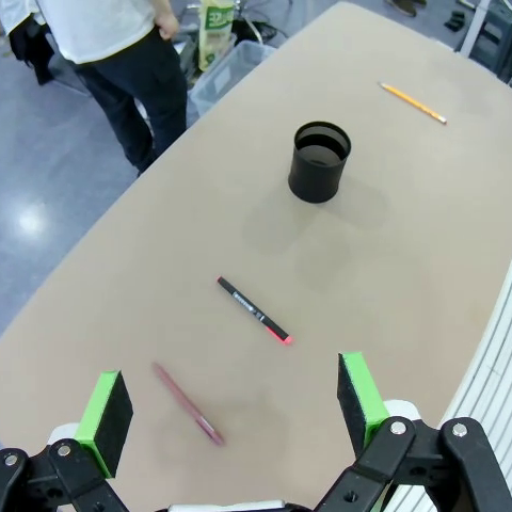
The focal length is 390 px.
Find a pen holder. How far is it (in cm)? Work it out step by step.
Pixel: (321, 143)
Opposite edges: (313, 202), (325, 121)
Apparent span = sqrt((325 - 313)^2 + (202 - 121)^2) = 82 px
Actual span ≈ 12.5 cm
Depth = focal length * actual span / apparent span = 390 * 12.5 / 82 = 59.5 cm
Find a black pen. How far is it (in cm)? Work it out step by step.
Pixel: (261, 317)
Opposite edges: (218, 279), (289, 343)
Apparent span = sqrt((289 - 218)^2 + (343 - 279)^2) = 96 px
Actual span ≈ 13.4 cm
Depth = focal length * actual span / apparent span = 390 * 13.4 / 96 = 54.4 cm
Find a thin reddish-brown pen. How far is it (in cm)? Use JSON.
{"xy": [162, 373], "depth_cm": 50.8}
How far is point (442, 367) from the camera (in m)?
0.48
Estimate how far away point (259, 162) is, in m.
0.63
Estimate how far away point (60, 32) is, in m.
0.89
